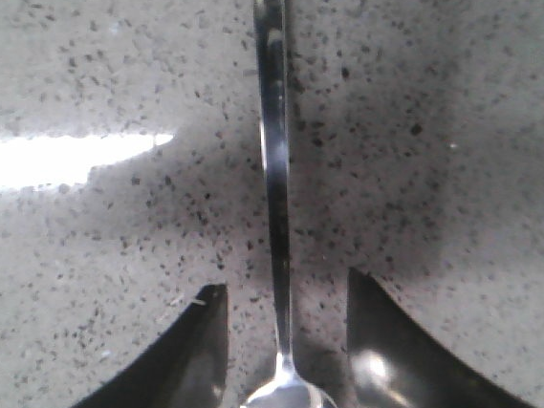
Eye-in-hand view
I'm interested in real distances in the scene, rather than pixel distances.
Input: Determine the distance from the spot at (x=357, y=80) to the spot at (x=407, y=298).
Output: 74 mm
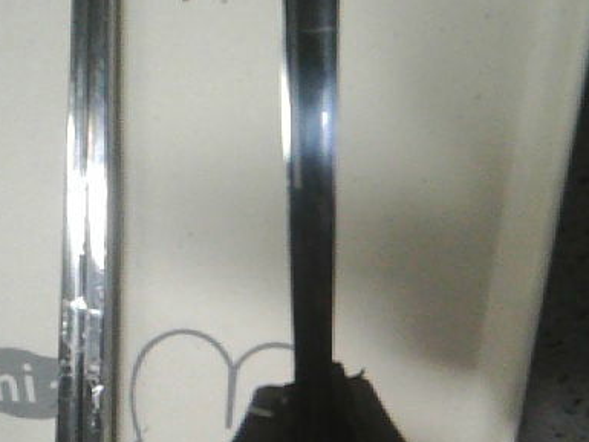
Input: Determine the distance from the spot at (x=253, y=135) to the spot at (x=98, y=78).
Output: 36 mm
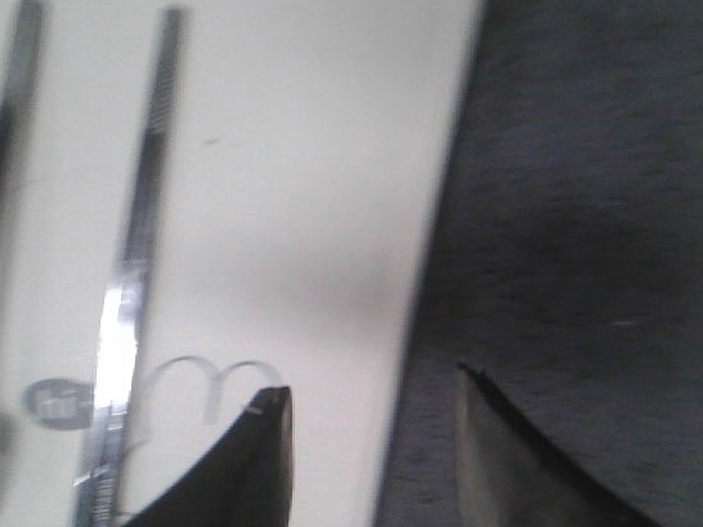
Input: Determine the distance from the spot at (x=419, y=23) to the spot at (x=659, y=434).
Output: 168 mm
